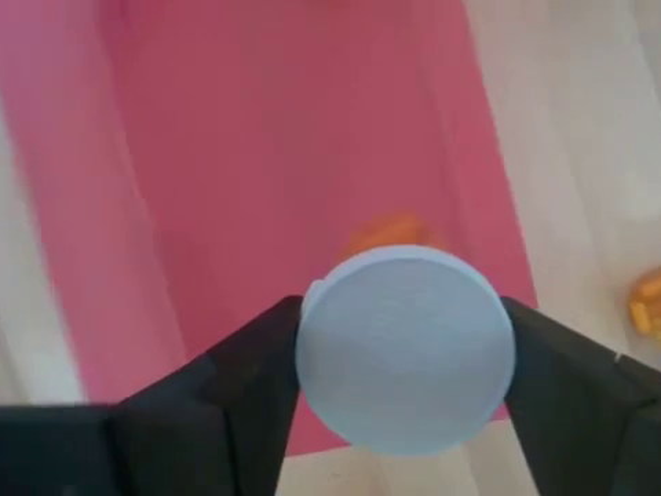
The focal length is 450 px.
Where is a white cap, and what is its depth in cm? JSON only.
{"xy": [406, 352], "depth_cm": 9.1}
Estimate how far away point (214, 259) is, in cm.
24.6
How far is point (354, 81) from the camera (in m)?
0.228
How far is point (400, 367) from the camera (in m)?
0.091
